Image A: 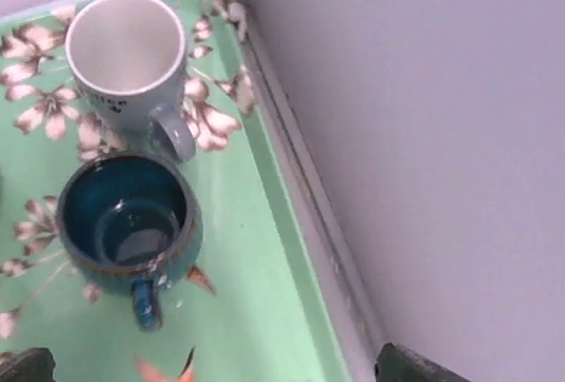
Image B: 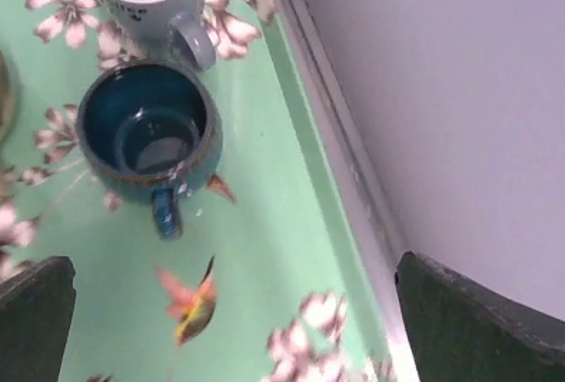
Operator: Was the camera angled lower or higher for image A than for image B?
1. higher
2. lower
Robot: 1
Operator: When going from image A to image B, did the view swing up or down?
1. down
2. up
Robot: 1
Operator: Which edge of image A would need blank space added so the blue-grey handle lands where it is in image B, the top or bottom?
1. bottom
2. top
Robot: 1
